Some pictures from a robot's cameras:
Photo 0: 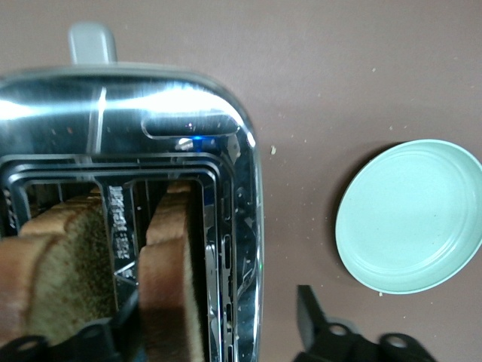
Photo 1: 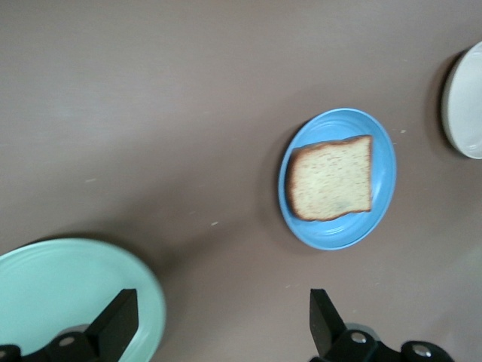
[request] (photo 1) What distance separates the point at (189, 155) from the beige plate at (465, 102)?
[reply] ~490 millimetres
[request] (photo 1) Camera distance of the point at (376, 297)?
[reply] ~508 millimetres
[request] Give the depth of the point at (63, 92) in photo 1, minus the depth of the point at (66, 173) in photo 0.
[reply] 145 millimetres
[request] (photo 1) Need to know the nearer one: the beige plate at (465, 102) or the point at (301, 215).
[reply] the point at (301, 215)
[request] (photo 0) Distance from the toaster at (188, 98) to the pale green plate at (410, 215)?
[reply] ~341 millimetres
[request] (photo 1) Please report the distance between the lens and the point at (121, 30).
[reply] ~299 millimetres
